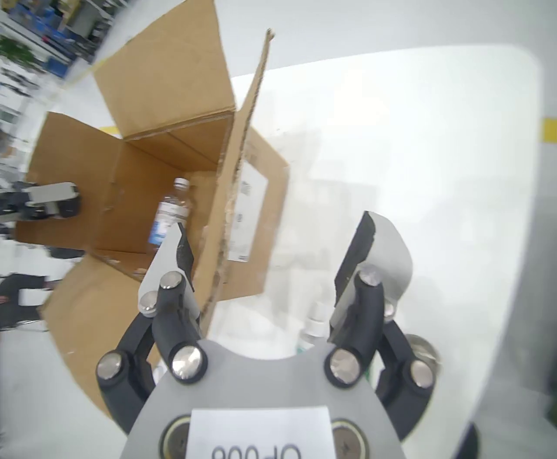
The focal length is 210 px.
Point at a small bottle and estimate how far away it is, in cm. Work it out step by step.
Pixel: (175, 207)
Edges: (157, 211), (185, 222)
Apparent size = √((185 − 157)² + (222 − 211)²) = 30 px
Actual size ≈ 6.0 cm
Depth = focal length × actual size / apparent size = 210 × 6.0 / 30 = 42.0 cm
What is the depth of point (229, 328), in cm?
38.1
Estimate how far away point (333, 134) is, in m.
0.354
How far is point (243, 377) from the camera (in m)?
0.053
